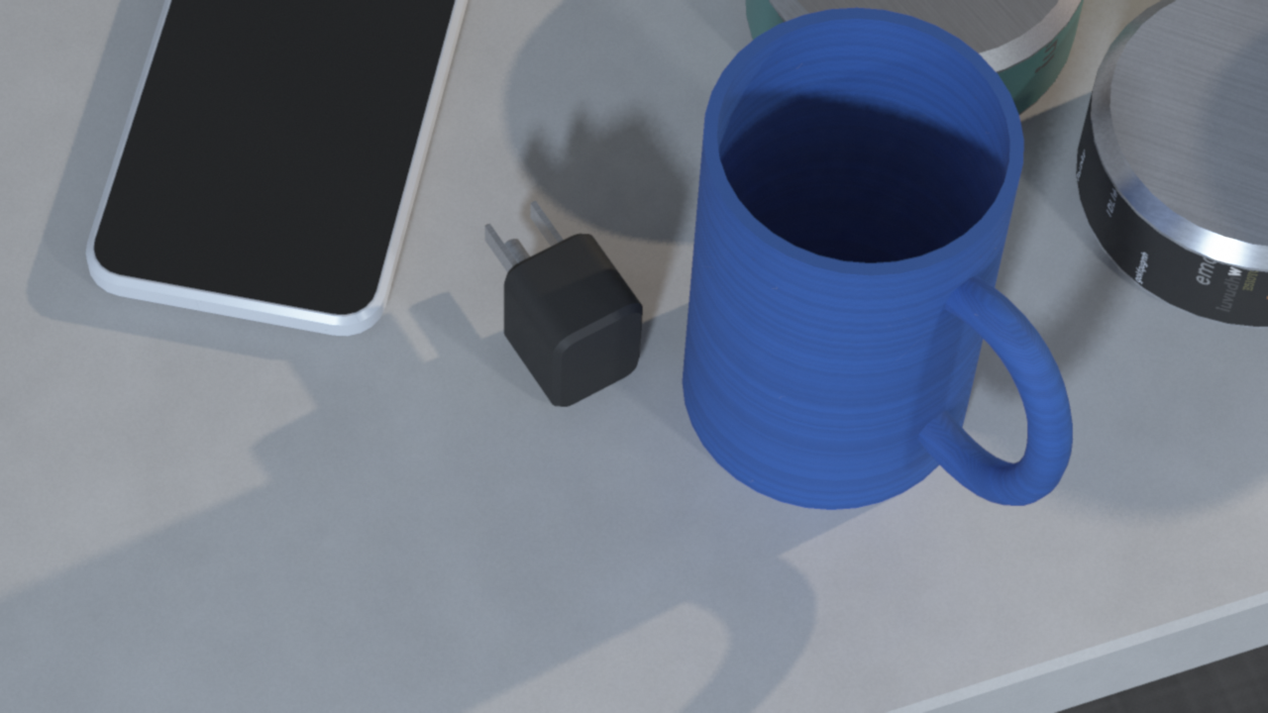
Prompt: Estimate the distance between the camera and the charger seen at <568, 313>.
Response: 827 millimeters

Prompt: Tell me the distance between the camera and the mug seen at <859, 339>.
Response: 772 millimeters

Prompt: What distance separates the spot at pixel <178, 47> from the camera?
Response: 892 millimeters

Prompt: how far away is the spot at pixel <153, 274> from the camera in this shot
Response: 858 millimeters

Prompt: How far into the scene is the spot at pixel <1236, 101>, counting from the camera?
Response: 861 millimeters

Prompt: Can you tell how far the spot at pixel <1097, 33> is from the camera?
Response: 913 millimeters

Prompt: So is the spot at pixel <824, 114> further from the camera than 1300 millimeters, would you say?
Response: No

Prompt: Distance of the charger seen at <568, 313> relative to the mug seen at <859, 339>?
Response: 85 millimeters

